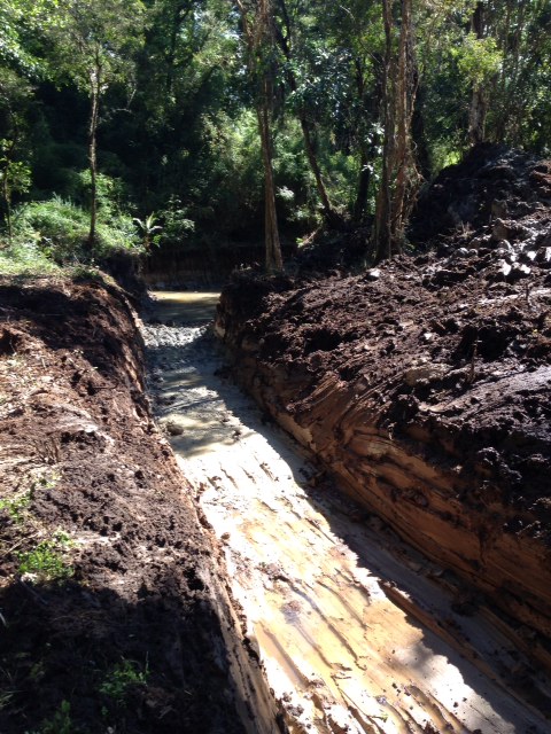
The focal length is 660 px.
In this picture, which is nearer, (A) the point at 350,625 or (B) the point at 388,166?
(A) the point at 350,625

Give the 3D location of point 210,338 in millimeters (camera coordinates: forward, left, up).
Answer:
(13570, 1327, 575)

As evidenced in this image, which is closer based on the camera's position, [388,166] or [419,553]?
[419,553]

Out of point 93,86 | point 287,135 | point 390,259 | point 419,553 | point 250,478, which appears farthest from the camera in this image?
point 287,135

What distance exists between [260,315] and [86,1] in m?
8.72

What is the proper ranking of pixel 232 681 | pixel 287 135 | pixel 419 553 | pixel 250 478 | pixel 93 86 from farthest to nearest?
pixel 287 135 > pixel 93 86 > pixel 250 478 > pixel 419 553 > pixel 232 681

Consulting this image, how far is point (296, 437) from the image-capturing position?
8.20m

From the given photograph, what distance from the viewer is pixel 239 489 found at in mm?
7125

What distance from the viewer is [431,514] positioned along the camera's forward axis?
215 inches

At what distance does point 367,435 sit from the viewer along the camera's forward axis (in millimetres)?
6512

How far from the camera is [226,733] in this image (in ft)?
9.57

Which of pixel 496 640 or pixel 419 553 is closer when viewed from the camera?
pixel 496 640

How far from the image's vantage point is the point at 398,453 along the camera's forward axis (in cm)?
598

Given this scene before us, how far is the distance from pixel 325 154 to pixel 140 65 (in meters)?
7.03

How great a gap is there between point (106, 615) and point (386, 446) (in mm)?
3424

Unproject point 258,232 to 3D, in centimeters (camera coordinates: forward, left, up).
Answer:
(2347, 59, 477)

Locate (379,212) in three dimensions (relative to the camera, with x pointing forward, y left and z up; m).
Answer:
(12.63, -1.98, 2.94)

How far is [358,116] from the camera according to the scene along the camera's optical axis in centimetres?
1561

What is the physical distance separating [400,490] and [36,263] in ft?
29.9

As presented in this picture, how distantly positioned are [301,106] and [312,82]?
0.61 m

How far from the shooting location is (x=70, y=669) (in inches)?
114

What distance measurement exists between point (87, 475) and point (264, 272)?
9923 mm

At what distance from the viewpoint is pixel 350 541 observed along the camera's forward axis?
6.08 m
